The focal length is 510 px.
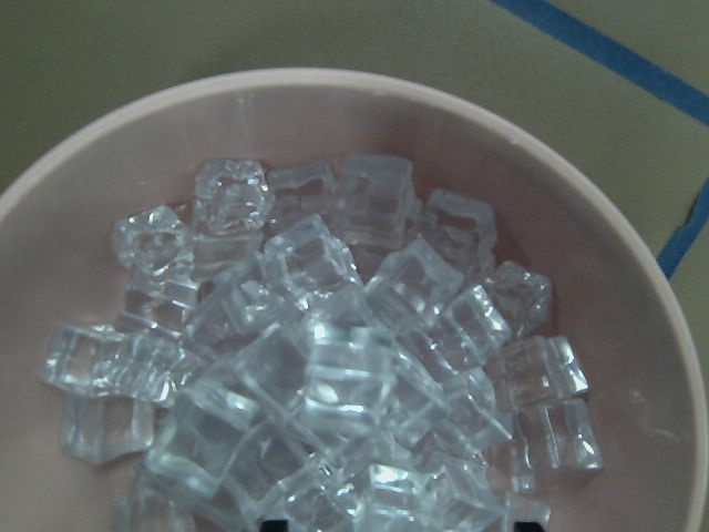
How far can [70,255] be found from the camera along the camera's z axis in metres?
0.150

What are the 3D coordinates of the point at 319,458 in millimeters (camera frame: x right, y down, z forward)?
(-12, 63, 165)

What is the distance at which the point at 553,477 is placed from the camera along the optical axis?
6.85 inches

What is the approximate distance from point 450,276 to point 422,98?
64mm

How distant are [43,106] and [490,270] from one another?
0.616 ft

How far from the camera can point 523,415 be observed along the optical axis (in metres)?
0.169

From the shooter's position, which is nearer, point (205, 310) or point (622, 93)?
point (205, 310)

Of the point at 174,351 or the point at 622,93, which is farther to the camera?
the point at 622,93

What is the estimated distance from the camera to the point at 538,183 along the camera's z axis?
12.6cm

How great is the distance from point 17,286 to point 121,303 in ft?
0.124

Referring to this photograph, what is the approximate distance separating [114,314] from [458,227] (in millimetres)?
118

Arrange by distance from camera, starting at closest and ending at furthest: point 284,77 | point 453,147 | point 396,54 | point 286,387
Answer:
point 284,77 → point 453,147 → point 286,387 → point 396,54

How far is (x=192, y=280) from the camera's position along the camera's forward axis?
17.1 cm

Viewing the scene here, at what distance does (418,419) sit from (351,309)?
4.4 cm

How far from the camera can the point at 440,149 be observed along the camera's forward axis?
139mm

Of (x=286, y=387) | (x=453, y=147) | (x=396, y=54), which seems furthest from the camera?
(x=396, y=54)

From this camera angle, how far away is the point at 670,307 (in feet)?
0.395

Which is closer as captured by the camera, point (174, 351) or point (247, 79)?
point (247, 79)

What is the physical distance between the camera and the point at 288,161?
0.550ft

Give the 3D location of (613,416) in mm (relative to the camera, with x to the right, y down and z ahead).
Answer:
(79, 46, 156)

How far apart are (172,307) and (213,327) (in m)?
0.015

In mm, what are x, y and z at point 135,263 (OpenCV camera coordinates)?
(-72, 0, 167)

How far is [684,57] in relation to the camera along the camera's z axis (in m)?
0.202
